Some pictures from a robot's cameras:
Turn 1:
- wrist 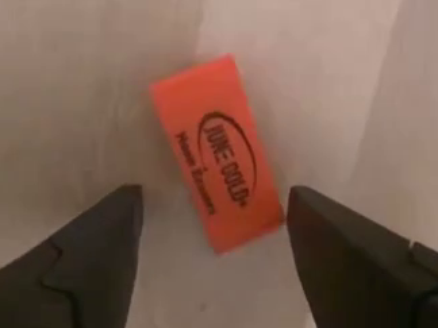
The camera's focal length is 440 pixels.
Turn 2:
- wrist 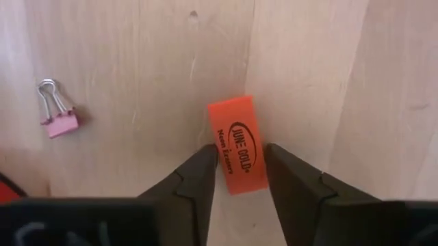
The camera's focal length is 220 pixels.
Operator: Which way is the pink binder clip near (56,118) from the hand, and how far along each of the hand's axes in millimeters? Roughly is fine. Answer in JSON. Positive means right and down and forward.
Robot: {"right_mm": -83, "down_mm": -23, "forward_mm": -3}
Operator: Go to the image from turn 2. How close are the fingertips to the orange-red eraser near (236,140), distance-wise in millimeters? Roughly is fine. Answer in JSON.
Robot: {"answer_mm": 18}
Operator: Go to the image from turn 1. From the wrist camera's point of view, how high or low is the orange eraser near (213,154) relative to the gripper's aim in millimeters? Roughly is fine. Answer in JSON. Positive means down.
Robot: {"down_mm": -19}
